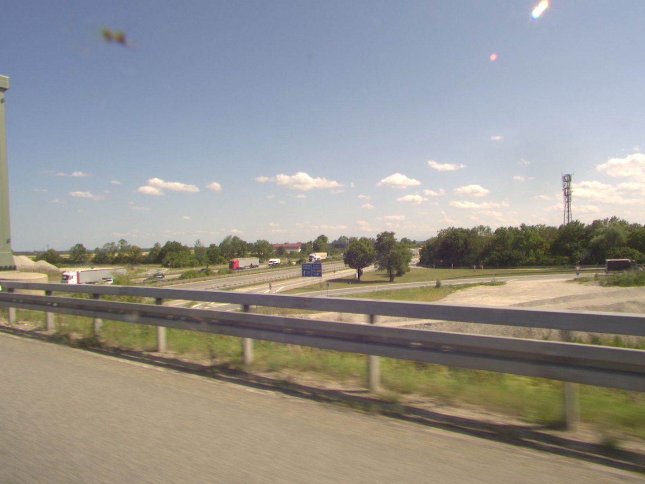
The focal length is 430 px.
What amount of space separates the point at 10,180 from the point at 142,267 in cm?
630

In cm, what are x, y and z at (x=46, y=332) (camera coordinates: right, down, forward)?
(-558, 177, 913)

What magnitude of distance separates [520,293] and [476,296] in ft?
28.8

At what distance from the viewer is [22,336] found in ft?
28.6

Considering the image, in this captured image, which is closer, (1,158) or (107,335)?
(107,335)

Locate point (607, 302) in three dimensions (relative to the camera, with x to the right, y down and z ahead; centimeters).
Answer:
(2274, 462, 3302)

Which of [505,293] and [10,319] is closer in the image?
[10,319]

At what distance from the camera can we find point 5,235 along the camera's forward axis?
593 inches

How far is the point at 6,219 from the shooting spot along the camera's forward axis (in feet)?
51.5

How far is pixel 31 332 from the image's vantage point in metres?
9.21

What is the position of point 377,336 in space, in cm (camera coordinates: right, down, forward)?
(491, 802, 3772)

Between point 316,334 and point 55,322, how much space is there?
25955mm

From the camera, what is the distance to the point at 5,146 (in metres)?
15.1

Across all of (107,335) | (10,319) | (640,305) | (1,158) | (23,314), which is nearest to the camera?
(107,335)

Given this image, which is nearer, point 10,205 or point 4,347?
point 4,347

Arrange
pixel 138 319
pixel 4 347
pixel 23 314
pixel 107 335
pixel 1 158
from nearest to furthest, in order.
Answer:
pixel 138 319
pixel 4 347
pixel 107 335
pixel 23 314
pixel 1 158

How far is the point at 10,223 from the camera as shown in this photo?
51.8 ft

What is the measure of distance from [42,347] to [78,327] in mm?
2040

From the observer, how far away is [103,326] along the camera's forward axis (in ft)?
30.4

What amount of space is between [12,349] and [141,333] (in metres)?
1.96

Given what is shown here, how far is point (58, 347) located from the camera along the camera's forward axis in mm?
7359

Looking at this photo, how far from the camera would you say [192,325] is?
6.17 metres

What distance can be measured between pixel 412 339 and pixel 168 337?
96.5 ft
